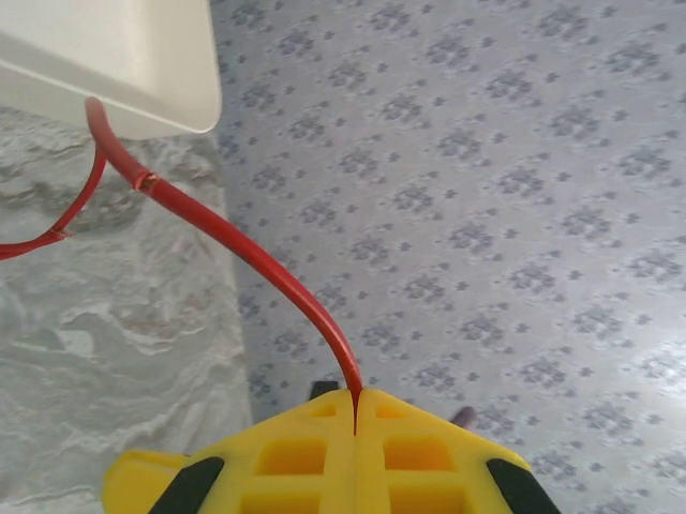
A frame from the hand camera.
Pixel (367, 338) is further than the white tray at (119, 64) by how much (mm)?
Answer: 182 millimeters
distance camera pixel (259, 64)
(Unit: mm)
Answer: 581 millimeters
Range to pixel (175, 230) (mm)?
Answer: 431 millimeters
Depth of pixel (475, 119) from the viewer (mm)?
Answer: 509 millimeters
